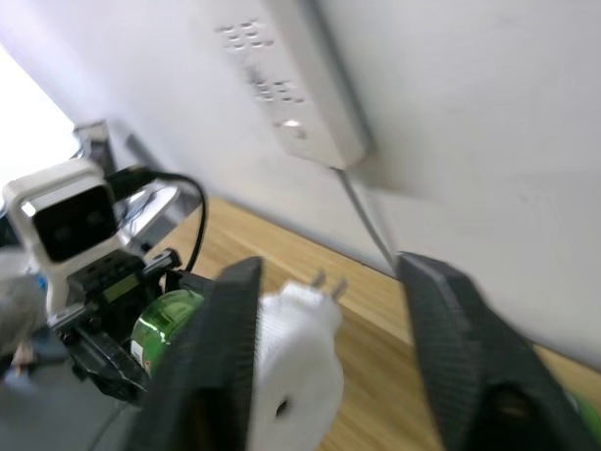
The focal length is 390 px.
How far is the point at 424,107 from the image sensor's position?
0.222 meters

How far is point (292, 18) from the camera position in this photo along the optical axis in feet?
0.701

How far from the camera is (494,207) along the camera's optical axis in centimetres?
24.0

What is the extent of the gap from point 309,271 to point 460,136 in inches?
11.36

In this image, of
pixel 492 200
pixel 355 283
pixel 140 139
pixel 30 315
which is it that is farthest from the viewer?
pixel 140 139

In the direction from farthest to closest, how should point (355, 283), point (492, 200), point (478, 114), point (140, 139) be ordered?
point (140, 139), point (355, 283), point (492, 200), point (478, 114)

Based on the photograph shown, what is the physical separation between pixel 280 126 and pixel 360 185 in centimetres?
8.8

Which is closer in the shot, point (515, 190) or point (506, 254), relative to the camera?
point (515, 190)

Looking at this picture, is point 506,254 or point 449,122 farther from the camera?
point 506,254

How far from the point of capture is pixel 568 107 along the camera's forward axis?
0.166 m

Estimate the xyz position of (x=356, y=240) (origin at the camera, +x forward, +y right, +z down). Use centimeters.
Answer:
(43.3, 6.3, 1.7)

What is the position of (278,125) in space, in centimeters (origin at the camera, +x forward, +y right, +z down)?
(30.3, -1.7, -7.9)

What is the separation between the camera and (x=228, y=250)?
0.597 meters

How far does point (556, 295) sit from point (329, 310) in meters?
0.196

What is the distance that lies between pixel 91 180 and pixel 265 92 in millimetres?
136

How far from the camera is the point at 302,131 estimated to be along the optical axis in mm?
285

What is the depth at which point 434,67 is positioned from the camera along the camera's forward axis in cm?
19.8

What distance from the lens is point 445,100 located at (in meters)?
0.208

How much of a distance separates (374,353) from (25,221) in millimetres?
293

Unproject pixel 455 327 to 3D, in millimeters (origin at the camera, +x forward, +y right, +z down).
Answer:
(69, 28, 19)

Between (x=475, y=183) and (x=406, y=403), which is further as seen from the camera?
(x=406, y=403)

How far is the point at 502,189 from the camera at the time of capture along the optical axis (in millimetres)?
225

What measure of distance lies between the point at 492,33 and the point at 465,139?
0.211 feet
